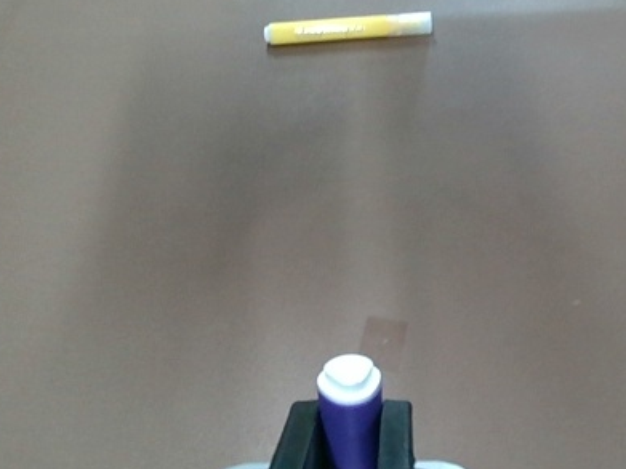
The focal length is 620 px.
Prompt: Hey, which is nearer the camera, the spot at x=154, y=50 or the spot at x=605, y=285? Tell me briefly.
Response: The spot at x=605, y=285 is closest.

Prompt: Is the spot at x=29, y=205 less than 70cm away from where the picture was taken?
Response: Yes.

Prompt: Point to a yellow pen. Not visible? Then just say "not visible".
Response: x=348, y=28

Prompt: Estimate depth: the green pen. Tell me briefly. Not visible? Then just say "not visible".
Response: not visible

